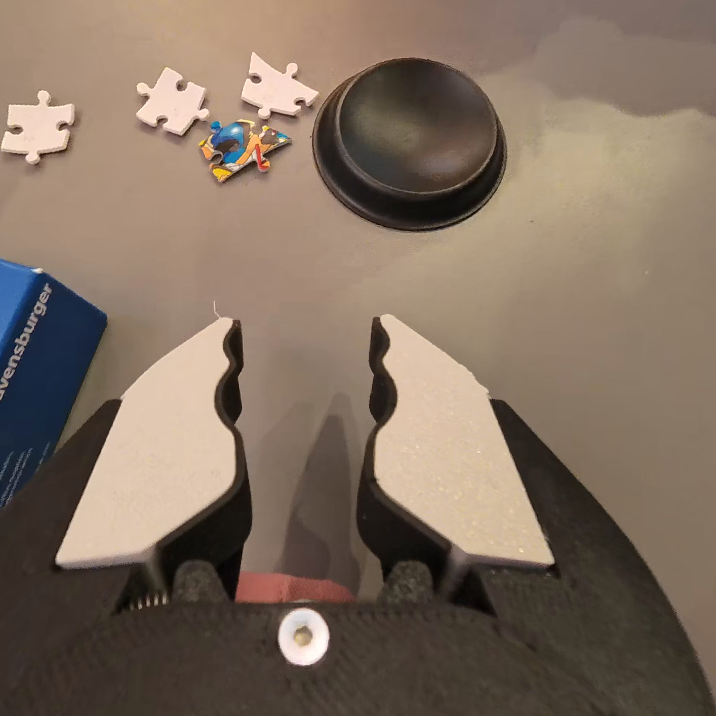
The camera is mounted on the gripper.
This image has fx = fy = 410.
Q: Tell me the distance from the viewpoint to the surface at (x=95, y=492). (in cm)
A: ~6.6 centimeters
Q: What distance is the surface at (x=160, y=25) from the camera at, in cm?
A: ~19.4 centimeters
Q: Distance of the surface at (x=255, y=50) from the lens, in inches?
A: ~7.8 inches
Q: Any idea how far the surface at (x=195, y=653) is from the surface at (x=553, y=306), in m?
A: ~0.185 meters
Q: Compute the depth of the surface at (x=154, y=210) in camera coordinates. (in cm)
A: ~17.3 centimeters
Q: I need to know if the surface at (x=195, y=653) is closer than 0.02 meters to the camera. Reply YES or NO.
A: NO
